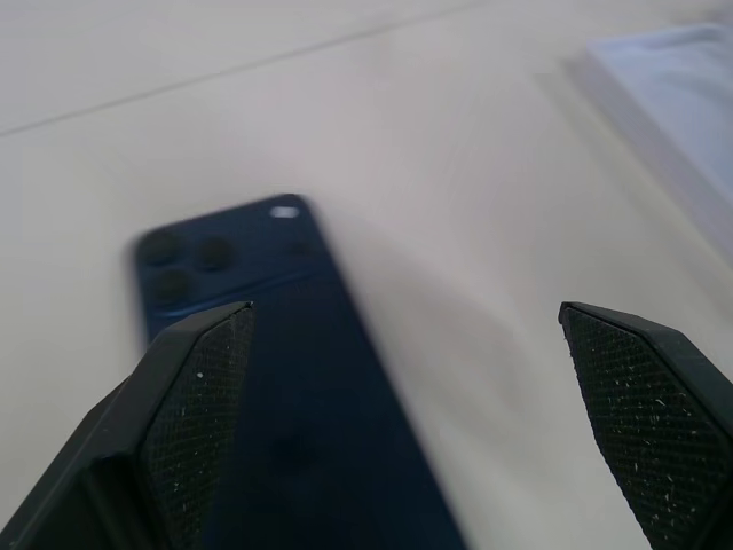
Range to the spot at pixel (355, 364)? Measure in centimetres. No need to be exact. 16cm
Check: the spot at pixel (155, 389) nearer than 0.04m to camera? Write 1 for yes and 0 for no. 0
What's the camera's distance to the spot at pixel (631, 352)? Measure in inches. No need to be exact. 3in
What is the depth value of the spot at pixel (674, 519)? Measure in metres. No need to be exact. 0.06m
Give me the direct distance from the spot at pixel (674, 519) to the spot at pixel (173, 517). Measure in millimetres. 71mm
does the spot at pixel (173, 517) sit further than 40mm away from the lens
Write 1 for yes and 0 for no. 1
